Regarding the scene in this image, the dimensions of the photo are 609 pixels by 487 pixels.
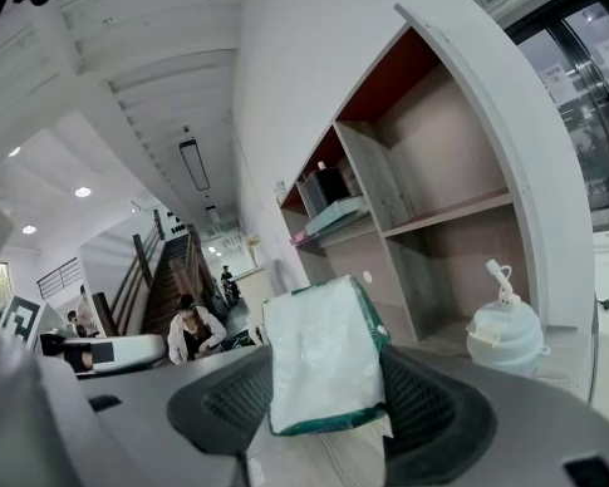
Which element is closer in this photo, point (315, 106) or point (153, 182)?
point (315, 106)

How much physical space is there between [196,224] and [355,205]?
5106 mm

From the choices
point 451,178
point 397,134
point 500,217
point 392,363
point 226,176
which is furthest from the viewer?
point 226,176

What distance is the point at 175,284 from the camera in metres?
3.759

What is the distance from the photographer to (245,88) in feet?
4.239

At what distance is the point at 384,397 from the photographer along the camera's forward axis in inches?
2.88

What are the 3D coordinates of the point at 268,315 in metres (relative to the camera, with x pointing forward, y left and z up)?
(0.106, 0.022, -0.042)

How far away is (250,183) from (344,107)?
1998mm

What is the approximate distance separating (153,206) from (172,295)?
4.088 m

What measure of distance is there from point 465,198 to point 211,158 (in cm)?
326.0

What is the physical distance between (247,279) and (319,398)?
1.784 meters

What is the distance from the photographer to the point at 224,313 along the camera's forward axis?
370.7 cm

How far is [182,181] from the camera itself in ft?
9.709

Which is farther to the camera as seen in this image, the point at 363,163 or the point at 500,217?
the point at 363,163

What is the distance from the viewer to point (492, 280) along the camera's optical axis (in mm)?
278

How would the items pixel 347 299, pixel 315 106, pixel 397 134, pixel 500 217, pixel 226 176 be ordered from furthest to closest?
pixel 226 176 > pixel 315 106 > pixel 397 134 > pixel 500 217 > pixel 347 299

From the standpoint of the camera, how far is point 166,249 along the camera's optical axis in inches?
201.11

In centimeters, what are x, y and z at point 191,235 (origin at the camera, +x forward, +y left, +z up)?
(418.0, 264.4, 21.1)

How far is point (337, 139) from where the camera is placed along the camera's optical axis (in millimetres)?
464

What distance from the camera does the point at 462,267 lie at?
13.33 inches

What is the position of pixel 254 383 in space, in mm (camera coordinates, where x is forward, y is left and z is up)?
(76, 25, -65)

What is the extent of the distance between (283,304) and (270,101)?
1.212 m

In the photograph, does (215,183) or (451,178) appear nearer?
(451,178)
